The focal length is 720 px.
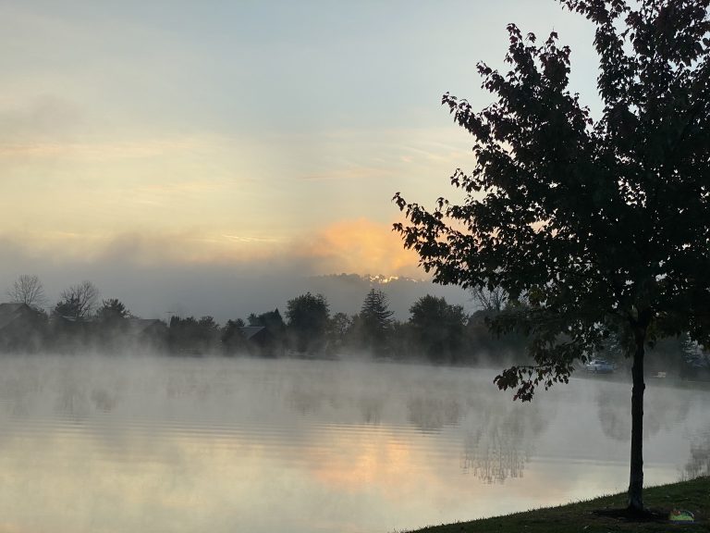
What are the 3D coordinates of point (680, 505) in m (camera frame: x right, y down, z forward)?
(5.94, 4.35, 13.16)

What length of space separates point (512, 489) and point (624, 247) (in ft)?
32.9

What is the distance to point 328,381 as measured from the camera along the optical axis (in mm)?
64812

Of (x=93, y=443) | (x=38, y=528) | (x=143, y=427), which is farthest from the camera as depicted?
(x=143, y=427)

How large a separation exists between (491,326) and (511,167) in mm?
2969

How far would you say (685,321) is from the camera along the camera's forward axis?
12719 millimetres

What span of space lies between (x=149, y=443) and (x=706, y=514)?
18.1 metres

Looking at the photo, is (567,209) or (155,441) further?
(155,441)

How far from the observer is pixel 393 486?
63.3ft

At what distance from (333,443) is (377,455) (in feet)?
9.25

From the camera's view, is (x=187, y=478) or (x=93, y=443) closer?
(x=187, y=478)

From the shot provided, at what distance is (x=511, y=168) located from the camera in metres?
12.8

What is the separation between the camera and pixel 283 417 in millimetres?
33344

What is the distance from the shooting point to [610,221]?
39.5 ft

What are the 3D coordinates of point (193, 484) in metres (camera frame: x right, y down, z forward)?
(-4.13, 5.57, 18.50)

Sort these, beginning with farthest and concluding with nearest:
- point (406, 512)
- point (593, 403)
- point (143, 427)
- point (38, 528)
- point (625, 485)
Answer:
point (593, 403)
point (143, 427)
point (625, 485)
point (406, 512)
point (38, 528)

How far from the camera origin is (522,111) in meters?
12.7

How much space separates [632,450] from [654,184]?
14.8 feet

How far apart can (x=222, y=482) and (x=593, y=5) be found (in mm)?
14195

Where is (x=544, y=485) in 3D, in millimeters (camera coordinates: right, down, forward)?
(5249, 6070, 20062)

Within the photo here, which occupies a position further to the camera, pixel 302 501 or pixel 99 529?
pixel 302 501

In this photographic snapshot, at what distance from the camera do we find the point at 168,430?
28.2m

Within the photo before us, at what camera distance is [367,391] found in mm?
52469
